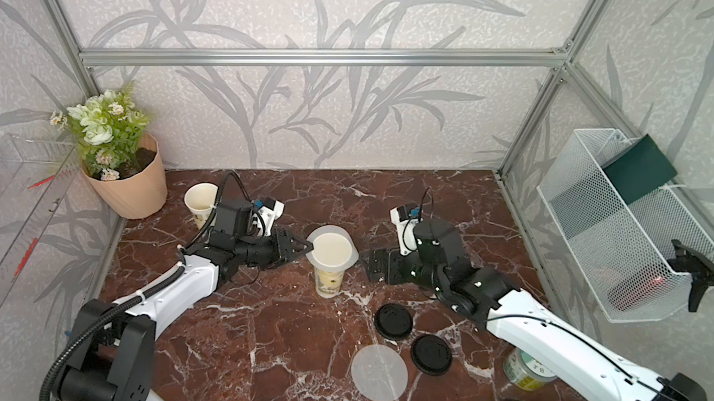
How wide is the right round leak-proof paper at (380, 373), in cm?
11.8
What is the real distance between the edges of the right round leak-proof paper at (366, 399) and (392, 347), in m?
0.123
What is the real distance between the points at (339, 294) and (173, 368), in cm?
41.2
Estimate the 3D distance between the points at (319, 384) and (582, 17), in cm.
101.2
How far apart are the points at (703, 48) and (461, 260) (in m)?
0.564
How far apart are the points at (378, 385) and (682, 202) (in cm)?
64.2
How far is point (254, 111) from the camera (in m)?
1.113
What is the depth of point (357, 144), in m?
1.209
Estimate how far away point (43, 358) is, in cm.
85.9
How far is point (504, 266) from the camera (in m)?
1.017
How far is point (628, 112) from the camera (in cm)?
81.5
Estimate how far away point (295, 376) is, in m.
0.841
